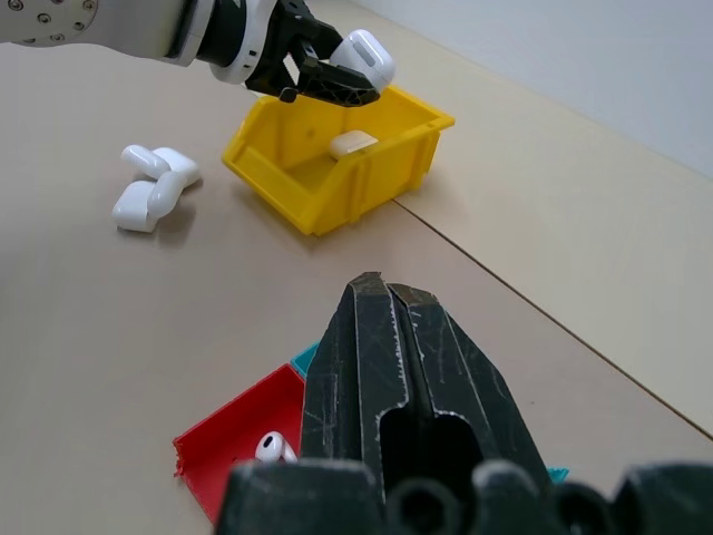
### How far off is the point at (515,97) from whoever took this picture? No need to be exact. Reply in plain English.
Its depth is about 65cm.

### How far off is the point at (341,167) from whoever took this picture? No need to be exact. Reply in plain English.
Its depth is about 32cm.

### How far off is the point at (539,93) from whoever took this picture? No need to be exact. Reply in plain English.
Its depth is about 66cm.

